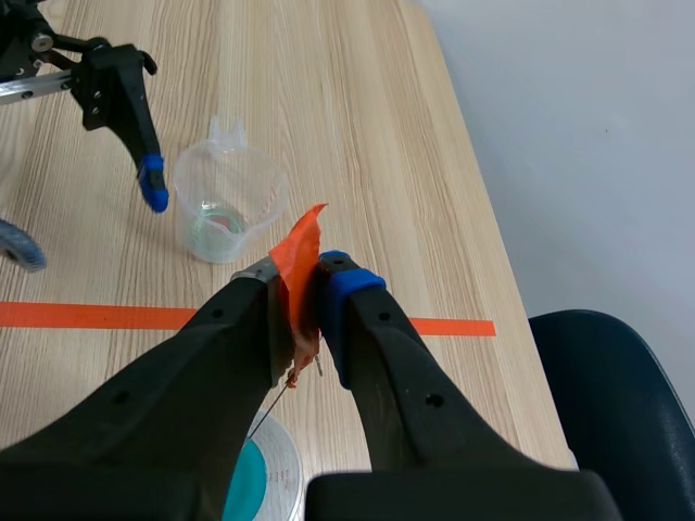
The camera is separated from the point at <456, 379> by nineteen inches.
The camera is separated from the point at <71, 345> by thirteen inches.
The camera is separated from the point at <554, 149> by thirty-six inches.
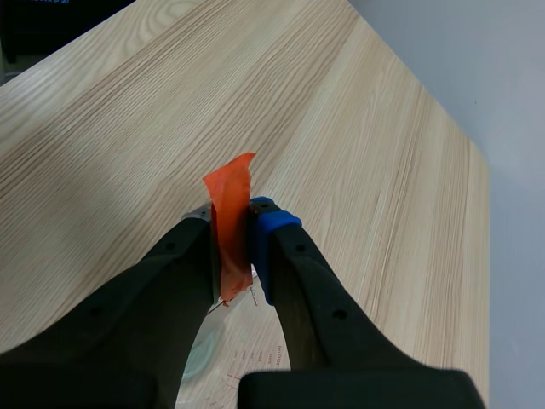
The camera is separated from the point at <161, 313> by three inches.
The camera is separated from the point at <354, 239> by fifteen inches.
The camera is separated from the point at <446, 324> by seventeen inches.
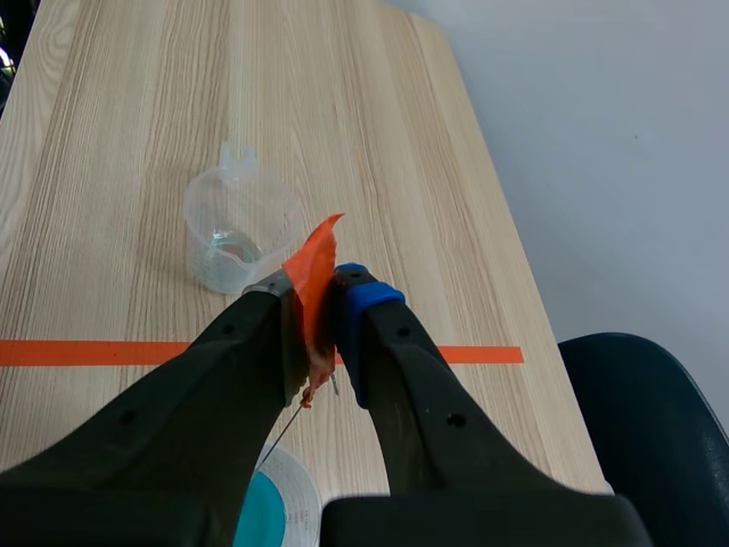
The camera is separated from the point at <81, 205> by sixteen inches.
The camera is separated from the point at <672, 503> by nineteen inches.
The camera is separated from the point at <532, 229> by forty-two inches.
